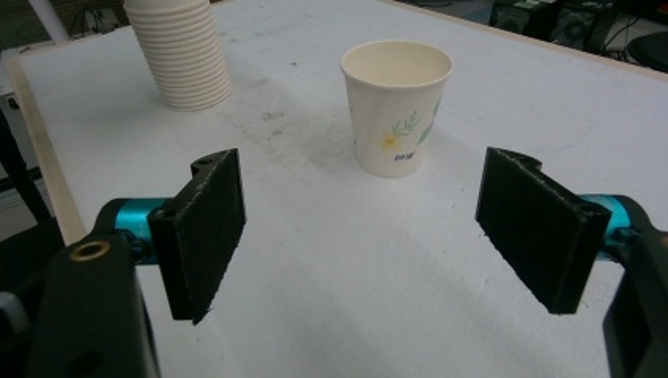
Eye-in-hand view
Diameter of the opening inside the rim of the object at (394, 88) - 6.5 centimeters
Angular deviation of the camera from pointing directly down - 46 deg
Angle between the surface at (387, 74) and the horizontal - 73 deg
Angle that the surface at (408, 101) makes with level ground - 81 deg
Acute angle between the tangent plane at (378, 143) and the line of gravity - 6 deg
